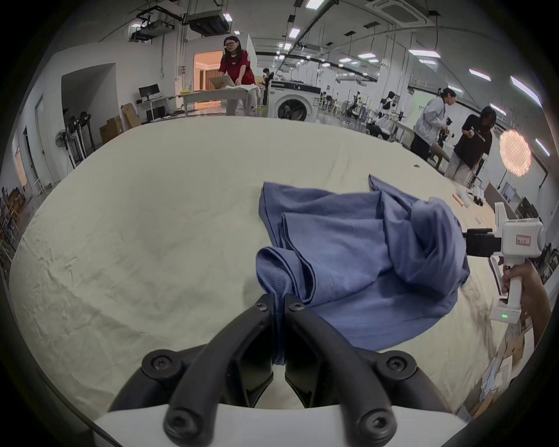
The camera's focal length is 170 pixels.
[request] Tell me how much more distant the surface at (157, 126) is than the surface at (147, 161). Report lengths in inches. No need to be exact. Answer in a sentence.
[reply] Relative to the camera, the surface at (157, 126) is deeper than the surface at (147, 161) by 11 inches.
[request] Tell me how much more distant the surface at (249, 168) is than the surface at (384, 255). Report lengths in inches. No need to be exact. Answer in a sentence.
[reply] Relative to the camera, the surface at (249, 168) is deeper than the surface at (384, 255) by 5 inches.
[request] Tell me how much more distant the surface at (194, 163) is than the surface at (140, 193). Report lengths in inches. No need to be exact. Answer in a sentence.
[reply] Relative to the camera, the surface at (194, 163) is deeper than the surface at (140, 193) by 3 inches.
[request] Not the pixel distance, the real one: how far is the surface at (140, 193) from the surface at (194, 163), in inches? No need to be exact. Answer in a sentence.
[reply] The vector from the surface at (140, 193) to the surface at (194, 163) has a length of 5 inches.
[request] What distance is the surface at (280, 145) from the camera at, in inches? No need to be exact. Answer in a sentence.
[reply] The range from the camera to the surface at (280, 145) is 17 inches.
